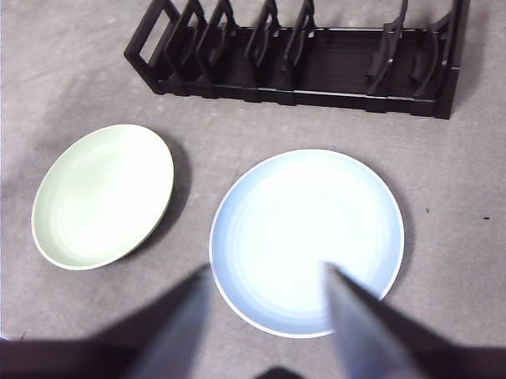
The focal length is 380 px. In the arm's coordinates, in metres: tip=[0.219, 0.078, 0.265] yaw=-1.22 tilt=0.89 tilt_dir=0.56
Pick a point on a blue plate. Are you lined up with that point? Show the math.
Blue plate: at (306, 240)
Going straight down, the gripper lands at: (337, 354)
Error right in the picture ≈ -0.024 m
Error up in the picture ≈ 0.112 m
Picture right, in the arm's axes = (cos(yaw), sin(yaw)) = (cos(-1.22), sin(-1.22)) = (0.344, -0.939)
Picture up, in the arm's axes = (-sin(yaw), cos(yaw)) = (0.939, 0.344)
Move = error right * picture right + error up * picture up = -0.024 * (0.344, -0.939) + 0.112 * (0.939, 0.344) = (0.097, 0.061) m
Target = tip + move = (0.219, 0.078) + (0.097, 0.061) = (0.316, 0.139) m
Length of the move = sqrt(0.097^2 + 0.061^2) = 0.115 m
Lined up (within 0.02 m)? 0.115 >= 0.02, so no
